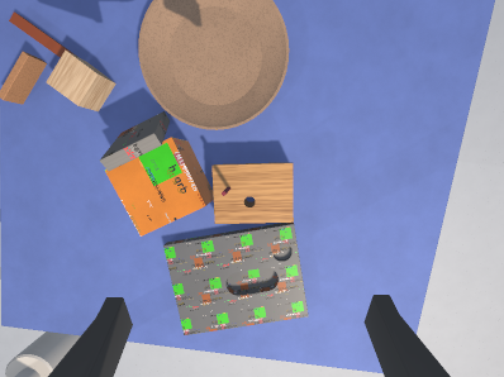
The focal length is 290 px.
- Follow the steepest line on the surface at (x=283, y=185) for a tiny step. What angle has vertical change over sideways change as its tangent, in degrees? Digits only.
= 0
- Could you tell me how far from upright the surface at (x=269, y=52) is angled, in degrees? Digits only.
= 64
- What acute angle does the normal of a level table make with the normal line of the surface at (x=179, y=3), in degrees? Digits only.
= 27
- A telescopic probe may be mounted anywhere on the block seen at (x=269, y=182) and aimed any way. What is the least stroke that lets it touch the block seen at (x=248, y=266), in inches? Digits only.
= 0.4
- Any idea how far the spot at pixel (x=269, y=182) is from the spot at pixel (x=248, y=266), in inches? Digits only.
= 5.8
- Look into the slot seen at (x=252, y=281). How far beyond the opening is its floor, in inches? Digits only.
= 0.8
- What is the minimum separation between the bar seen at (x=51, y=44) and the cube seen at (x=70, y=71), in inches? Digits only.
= 0.3
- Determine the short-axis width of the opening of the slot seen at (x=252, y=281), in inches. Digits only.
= 1.6
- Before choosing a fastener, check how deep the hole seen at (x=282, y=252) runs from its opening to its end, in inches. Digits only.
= 0.4
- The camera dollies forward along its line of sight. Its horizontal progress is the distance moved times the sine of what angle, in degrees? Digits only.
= 6
